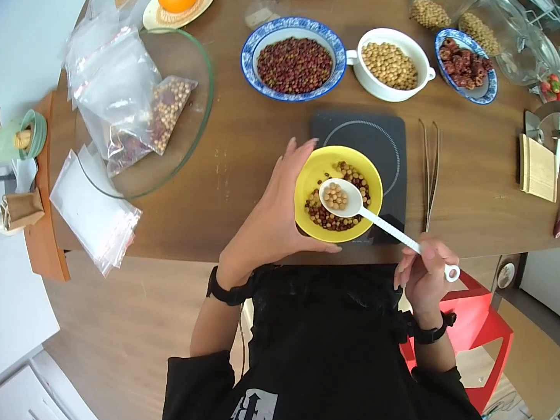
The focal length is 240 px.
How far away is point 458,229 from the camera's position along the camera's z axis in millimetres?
315

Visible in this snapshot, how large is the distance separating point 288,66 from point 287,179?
0.535ft

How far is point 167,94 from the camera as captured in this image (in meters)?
0.303

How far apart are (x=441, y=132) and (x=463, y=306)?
0.717 metres

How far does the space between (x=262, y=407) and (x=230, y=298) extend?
15.2 cm

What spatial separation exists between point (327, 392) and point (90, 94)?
661 mm

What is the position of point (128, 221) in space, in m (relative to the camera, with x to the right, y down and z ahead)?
(-0.269, 0.019, 0.361)

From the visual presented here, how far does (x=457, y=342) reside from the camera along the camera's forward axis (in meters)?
0.684

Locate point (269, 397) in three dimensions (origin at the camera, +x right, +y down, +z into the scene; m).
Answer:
(-0.012, 0.221, 0.217)

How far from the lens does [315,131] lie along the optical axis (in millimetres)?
333

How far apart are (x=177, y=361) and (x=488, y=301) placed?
107.9cm

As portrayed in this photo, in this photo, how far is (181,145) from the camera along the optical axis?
342 mm

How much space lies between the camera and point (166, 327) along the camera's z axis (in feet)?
3.836

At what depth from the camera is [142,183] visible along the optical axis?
0.350 m

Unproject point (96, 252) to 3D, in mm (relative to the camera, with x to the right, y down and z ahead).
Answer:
(-356, 78, 356)

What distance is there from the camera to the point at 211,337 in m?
0.318

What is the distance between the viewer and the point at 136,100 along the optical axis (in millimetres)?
292
